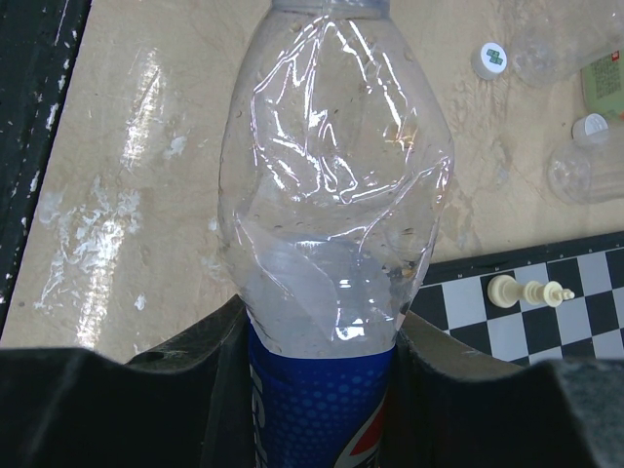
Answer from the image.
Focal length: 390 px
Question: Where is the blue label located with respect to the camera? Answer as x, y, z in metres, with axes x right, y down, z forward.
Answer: [-0.001, 0.037, 0.085]

